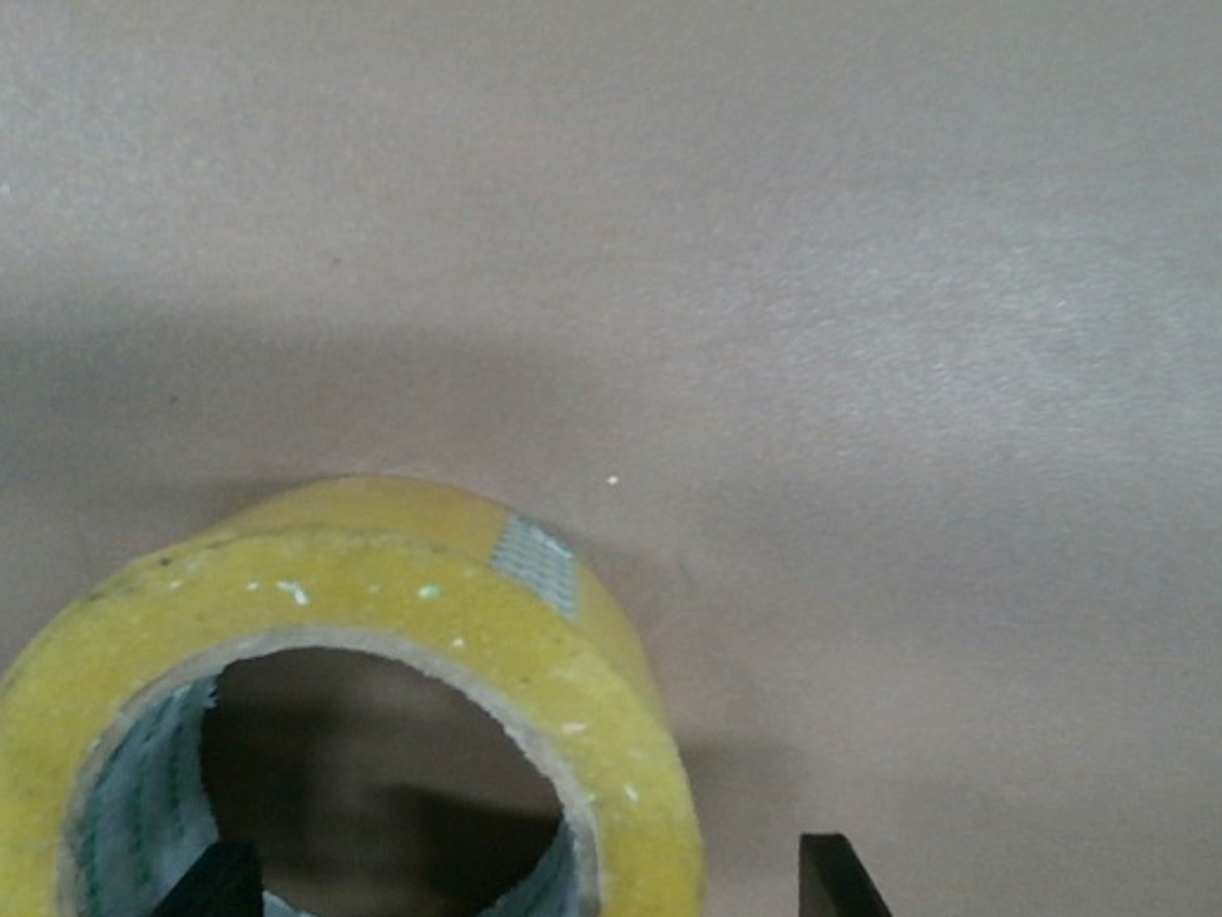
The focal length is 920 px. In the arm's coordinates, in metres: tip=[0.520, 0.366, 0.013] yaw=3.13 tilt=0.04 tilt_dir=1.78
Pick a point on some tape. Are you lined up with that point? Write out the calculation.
Tape: pixel (79, 811)
Where the gripper would land: (534, 824)
Gap right in the image ≈ -0.061 m
Gap up in the image ≈ 0.025 m
Image right, in the arm's axes = (cos(yaw), sin(yaw)) = (cos(3.13), sin(3.13)) = (-1.000, 0.012)
Image up, in the arm's axes = (-sin(yaw), cos(yaw)) = (-0.012, -1.000)
Move = gap right * image right + gap up * image up = -0.061 * (-1.000, 0.012) + 0.025 * (-0.012, -1.000) = (0.061, -0.026) m
New position = tip + move = (0.520, 0.366) + (0.061, -0.026) = (0.581, 0.340) m
Distance to move = sqrt(0.061^2 + (-0.026)^2) = 0.066 m
Lined up (within 0.02 m)? 0.066 >= 0.02, so no
